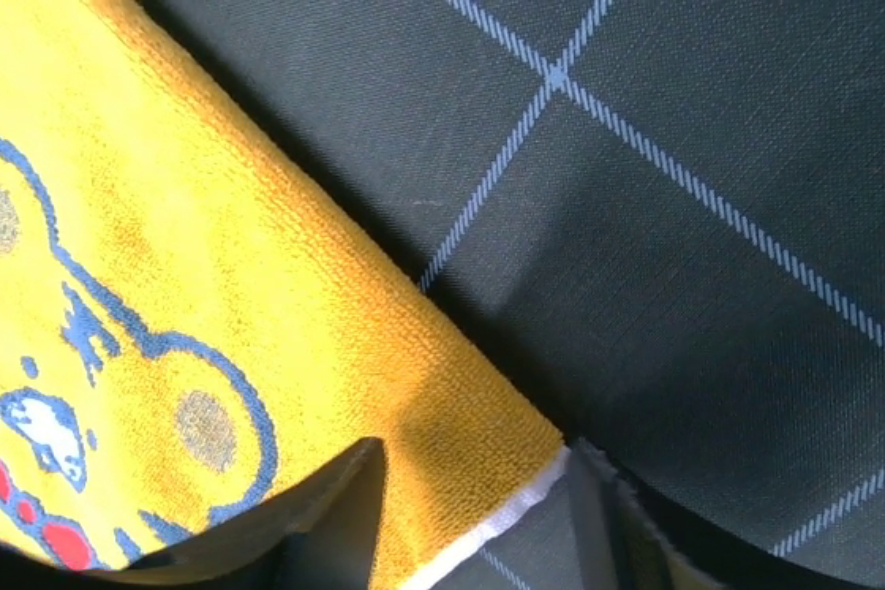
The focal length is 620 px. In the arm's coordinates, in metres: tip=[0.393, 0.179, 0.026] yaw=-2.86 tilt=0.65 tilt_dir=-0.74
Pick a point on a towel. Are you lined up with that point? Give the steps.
Towel: at (193, 332)
Going straight down, the gripper lands at: (475, 453)
Offset right in the image ≈ -0.089 m
Offset up in the image ≈ 0.020 m
Image right, in the arm's axes = (cos(yaw), sin(yaw)) = (cos(-2.86), sin(-2.86)) = (-0.961, -0.278)
Image up, in the arm's axes = (-sin(yaw), cos(yaw)) = (0.278, -0.961)
Move = offset right × image right + offset up × image up = -0.089 × (-0.961, -0.278) + 0.020 × (0.278, -0.961) = (0.091, 0.006) m
Goal = tip + move = (0.393, 0.179) + (0.091, 0.006) = (0.484, 0.185) m
Length of the move = √(0.091² + 0.006²) = 0.091 m
Lined up (within 0.02 m)? 0.091 ≥ 0.02, so no
